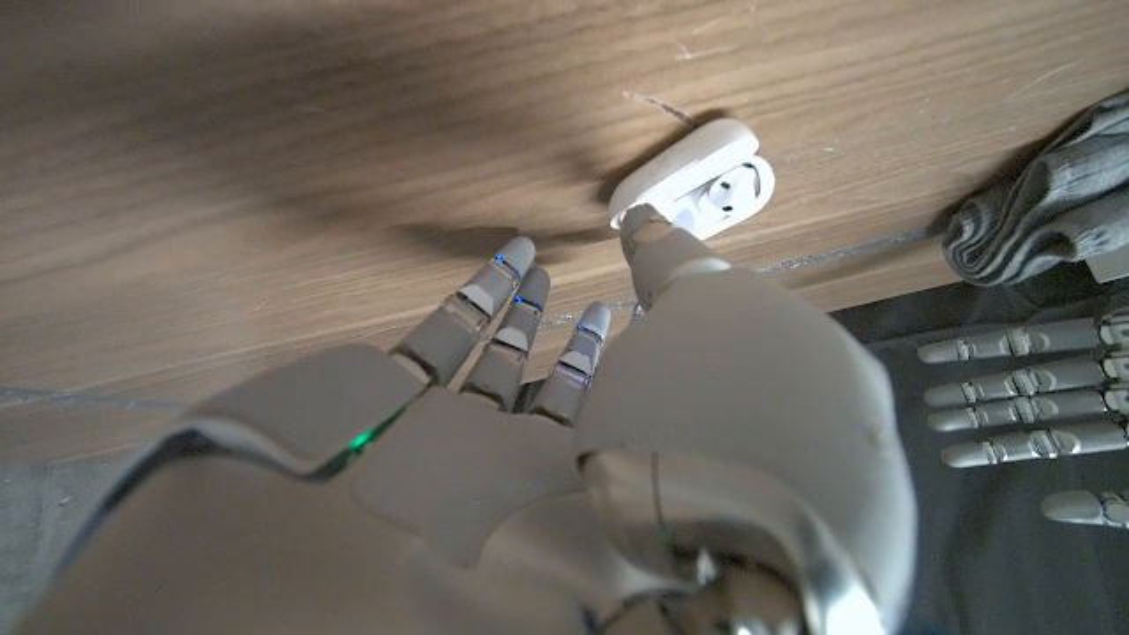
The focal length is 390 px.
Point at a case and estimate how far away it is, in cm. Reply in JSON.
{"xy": [706, 177], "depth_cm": 14.6}
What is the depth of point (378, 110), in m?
0.112
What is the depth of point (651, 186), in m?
0.150
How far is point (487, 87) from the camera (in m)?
0.112
